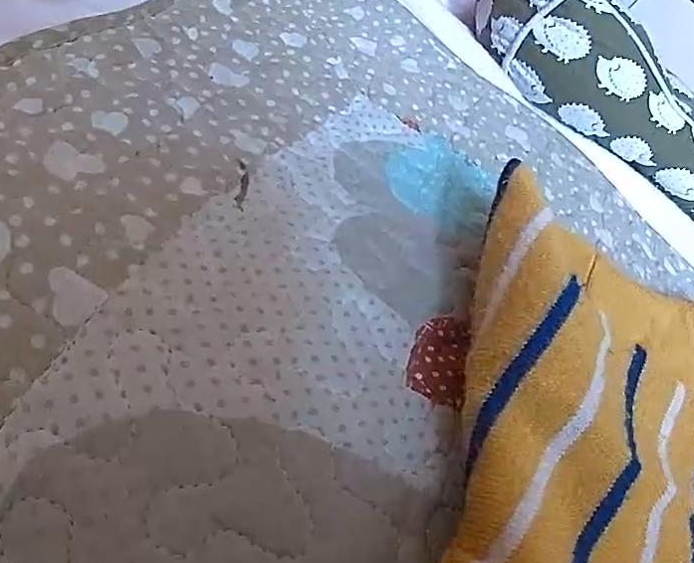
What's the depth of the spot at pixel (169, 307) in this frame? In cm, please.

about 14.6 centimeters

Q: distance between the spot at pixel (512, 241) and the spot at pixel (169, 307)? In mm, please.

about 118 millimeters

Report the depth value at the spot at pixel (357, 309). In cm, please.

about 18.0 centimeters

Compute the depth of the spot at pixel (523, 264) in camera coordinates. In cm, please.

about 20.1 centimeters

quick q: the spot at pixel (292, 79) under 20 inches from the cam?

yes

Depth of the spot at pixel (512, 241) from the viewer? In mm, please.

about 207 millimeters

